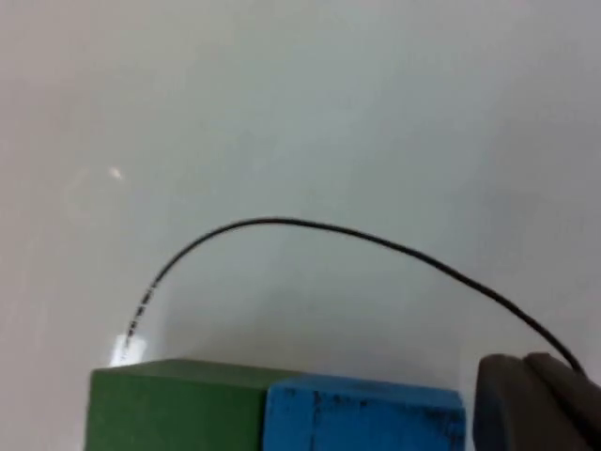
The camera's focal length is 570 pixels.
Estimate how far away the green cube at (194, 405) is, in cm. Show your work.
True size ≈ 4.9 cm
Edges: (89, 405), (263, 405)
Size in the image = 263 - 89 = 174 px
Depth = focal length · true size / size in the image = 570 · 4.9 / 174 = 16.1 cm
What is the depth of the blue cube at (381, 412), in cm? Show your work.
True size ≈ 4.9 cm
Edges: (266, 412), (464, 412)
Size in the image = 464 - 266 = 198 px
Depth = focal length · true size / size in the image = 570 · 4.9 / 198 = 14.1 cm
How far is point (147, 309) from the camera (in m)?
0.218
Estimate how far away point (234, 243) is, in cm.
21.5
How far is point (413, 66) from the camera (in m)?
0.210
